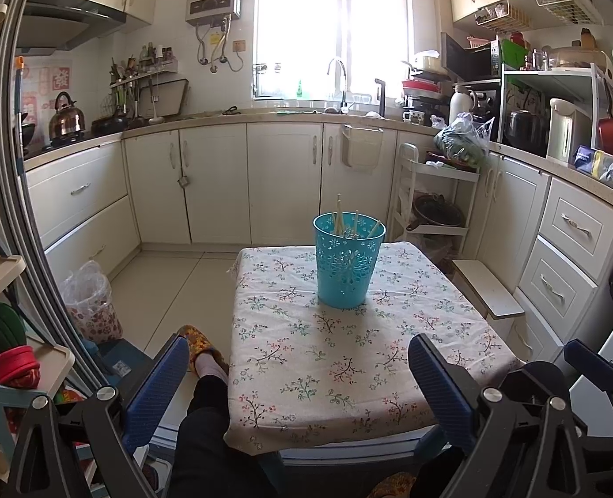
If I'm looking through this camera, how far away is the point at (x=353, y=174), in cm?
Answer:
Around 133 centimetres.
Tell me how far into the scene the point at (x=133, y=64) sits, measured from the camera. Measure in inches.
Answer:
Depth: 51 inches.
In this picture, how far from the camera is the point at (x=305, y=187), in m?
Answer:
The depth is 1.37 metres.
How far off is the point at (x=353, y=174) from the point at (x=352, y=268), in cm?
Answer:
96 centimetres
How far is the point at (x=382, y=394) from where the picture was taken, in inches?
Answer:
I'd say 13 inches.
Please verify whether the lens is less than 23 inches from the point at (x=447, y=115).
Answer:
No
